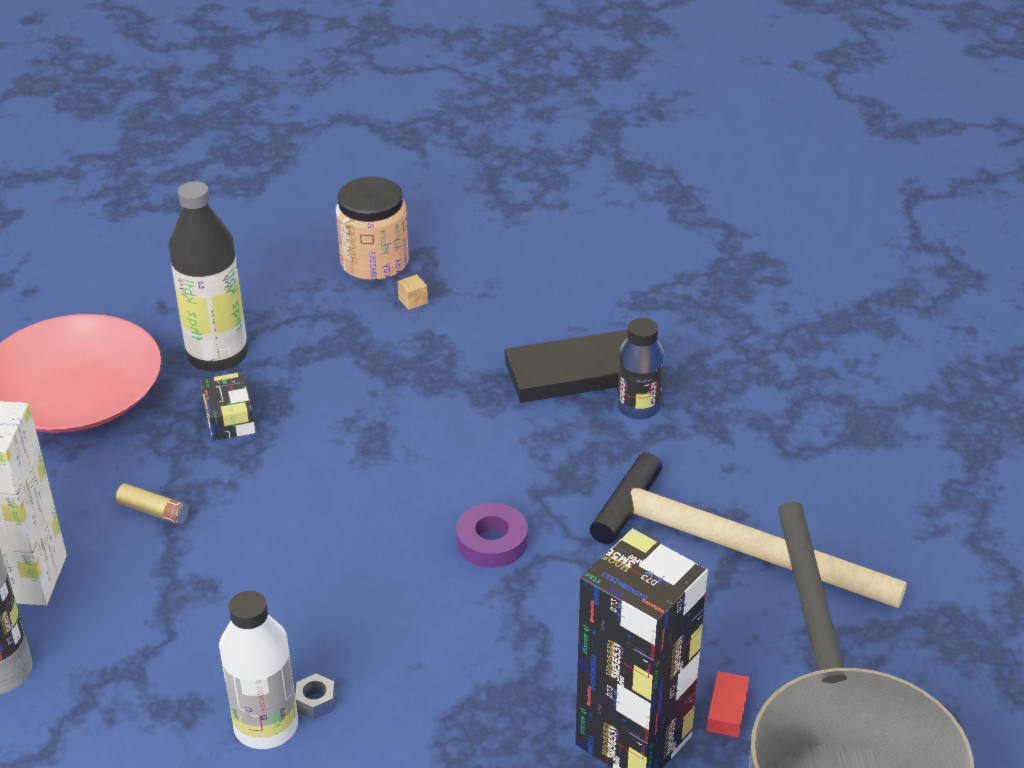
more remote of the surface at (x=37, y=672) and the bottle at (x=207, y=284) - The bottle at (x=207, y=284).
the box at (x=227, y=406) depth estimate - 1.73 m.
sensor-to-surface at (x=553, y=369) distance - 1.79 m.
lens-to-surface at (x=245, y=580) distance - 1.59 m.
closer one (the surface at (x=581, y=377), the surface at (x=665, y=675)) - The surface at (x=665, y=675).
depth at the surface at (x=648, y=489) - 1.67 m.
